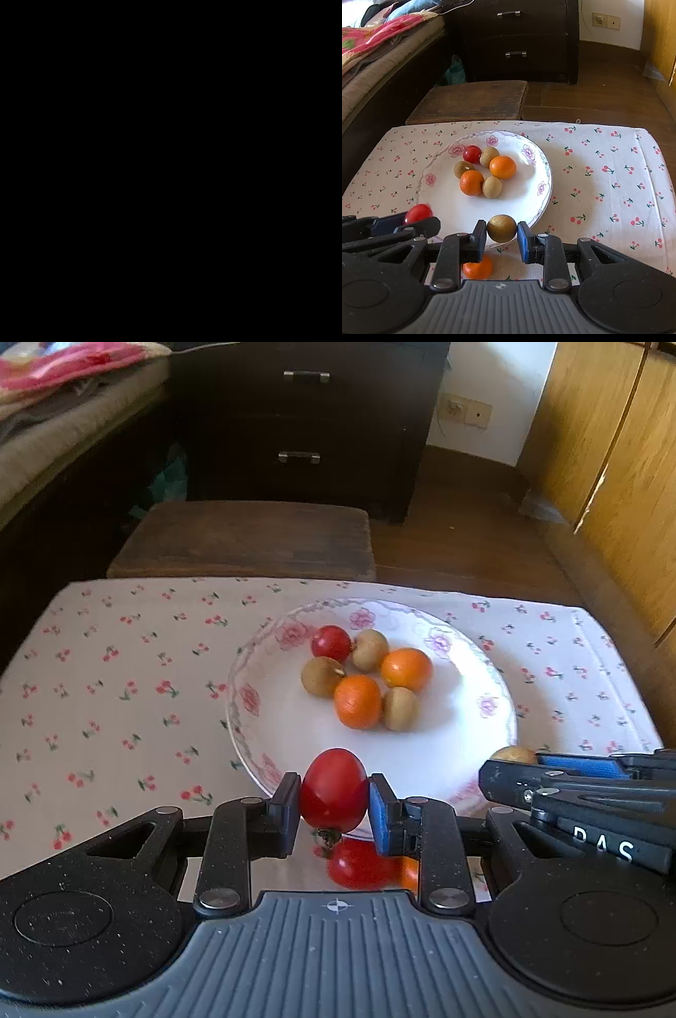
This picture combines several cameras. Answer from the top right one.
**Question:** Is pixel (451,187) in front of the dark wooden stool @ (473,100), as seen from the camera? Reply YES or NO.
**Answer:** YES

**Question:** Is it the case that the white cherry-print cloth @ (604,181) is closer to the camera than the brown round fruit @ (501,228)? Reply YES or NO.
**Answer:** NO

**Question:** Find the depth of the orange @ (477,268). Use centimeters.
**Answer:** I'd say 18.8 centimeters.

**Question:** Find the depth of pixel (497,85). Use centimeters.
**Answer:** It's about 45.5 centimeters away.

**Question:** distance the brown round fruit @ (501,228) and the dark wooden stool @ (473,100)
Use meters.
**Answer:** They're about 0.361 meters apart.

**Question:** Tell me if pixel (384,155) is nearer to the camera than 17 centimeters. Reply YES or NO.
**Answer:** NO

